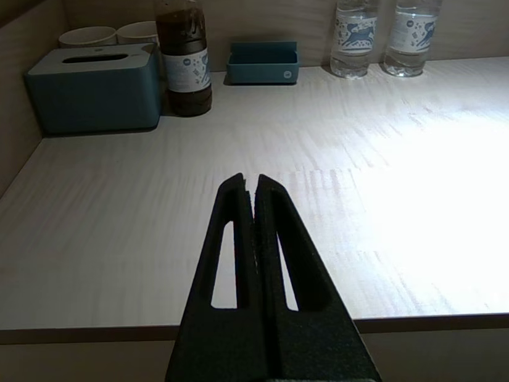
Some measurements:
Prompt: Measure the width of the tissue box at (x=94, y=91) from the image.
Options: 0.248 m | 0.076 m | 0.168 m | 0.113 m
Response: 0.168 m

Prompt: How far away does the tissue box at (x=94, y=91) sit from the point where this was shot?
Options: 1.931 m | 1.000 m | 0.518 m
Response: 0.518 m

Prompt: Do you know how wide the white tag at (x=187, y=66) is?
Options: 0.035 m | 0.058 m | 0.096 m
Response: 0.058 m

